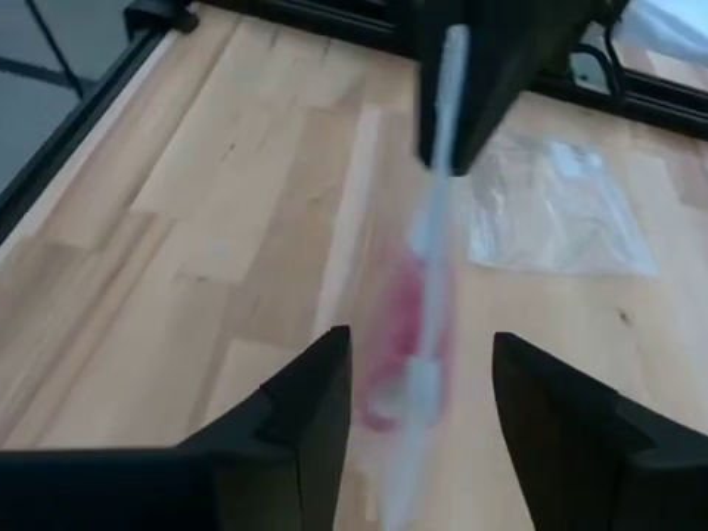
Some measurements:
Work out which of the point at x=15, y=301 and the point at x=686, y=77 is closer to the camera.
The point at x=15, y=301
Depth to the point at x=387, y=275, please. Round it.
0.32 meters
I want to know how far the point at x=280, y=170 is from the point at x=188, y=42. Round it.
0.18 meters
